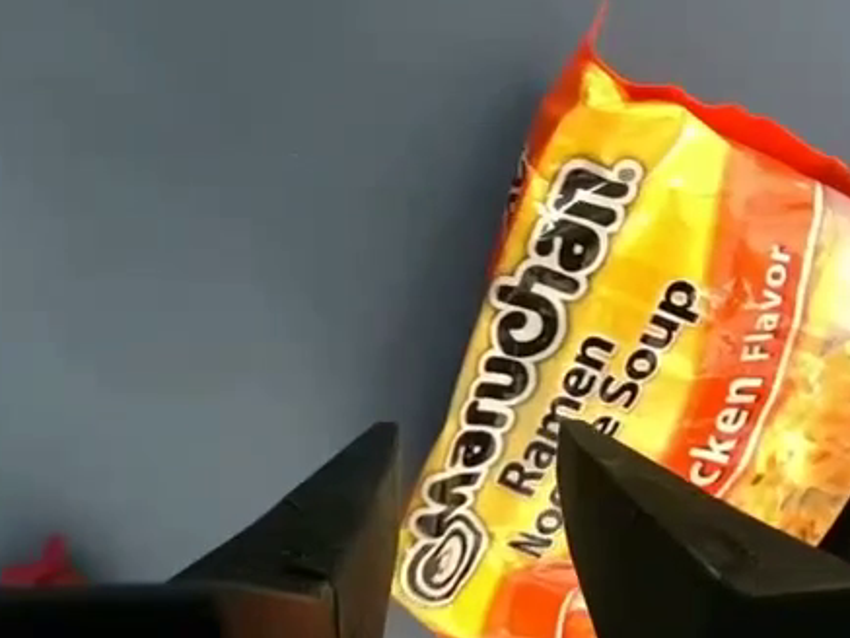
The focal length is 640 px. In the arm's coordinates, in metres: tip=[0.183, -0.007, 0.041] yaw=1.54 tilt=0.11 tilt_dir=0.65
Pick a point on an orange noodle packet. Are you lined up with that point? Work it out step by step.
Orange noodle packet: at (730, 304)
Where the gripper would land: (477, 385)
Error right in the picture ≈ 0.053 m
Error up in the picture ≈ 0.016 m
Picture right, in the arm's axes = (cos(yaw), sin(yaw)) = (cos(1.54), sin(1.54)) = (0.031, 1.000)
Picture up, in the arm's axes = (-sin(yaw), cos(yaw)) = (-1.000, 0.031)
Move = error right × picture right + error up × picture up = 0.053 × (0.031, 1.000) + 0.016 × (-1.000, 0.031) = (-0.014, 0.053) m
New position = tip + move = (0.183, -0.007) + (-0.014, 0.053) = (0.169, 0.046) m
Length of the move = √((-0.014)² + 0.053²) = 0.055 m
Lined up (within 0.02 m)? 0.055 ≥ 0.02, so no
